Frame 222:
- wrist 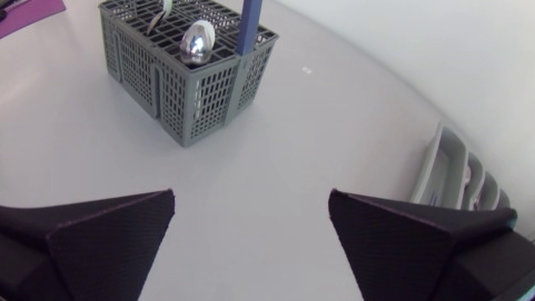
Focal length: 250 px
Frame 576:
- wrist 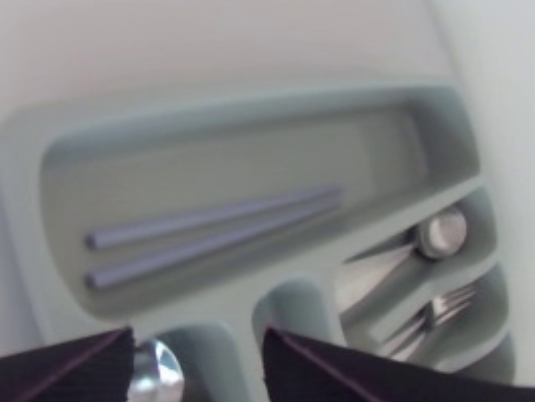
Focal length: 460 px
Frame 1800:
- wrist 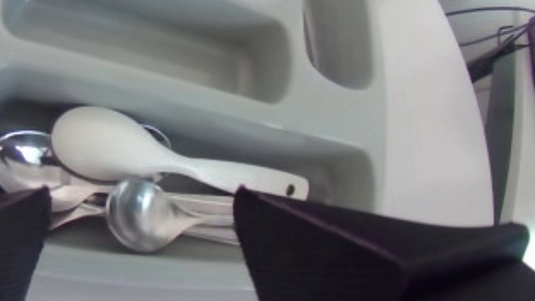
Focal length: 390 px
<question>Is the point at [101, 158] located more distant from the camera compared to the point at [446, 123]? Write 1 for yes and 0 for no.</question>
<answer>0</answer>
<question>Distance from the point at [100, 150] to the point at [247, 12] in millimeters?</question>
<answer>88 millimeters</answer>
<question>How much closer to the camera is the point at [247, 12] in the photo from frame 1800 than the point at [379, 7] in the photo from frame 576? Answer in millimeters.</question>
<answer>256 millimeters</answer>
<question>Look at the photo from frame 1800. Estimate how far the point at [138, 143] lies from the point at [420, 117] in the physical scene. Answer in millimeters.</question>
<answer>259 millimeters</answer>
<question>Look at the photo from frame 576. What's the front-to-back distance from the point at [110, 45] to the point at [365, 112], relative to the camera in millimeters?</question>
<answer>133 millimeters</answer>
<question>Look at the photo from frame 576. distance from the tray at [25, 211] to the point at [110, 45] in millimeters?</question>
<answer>107 millimeters</answer>
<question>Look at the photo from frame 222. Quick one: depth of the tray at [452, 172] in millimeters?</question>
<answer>402 millimeters</answer>
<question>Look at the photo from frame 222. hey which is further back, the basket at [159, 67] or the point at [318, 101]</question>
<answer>the point at [318, 101]</answer>
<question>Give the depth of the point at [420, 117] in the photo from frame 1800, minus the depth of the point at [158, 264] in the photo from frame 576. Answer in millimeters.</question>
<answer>124 millimeters</answer>
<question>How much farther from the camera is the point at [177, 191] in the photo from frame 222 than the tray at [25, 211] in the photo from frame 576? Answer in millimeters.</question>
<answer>130 millimeters</answer>
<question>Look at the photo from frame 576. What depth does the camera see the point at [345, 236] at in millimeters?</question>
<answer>226 millimeters</answer>
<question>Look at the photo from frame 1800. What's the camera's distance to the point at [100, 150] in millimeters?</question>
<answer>128 millimeters</answer>
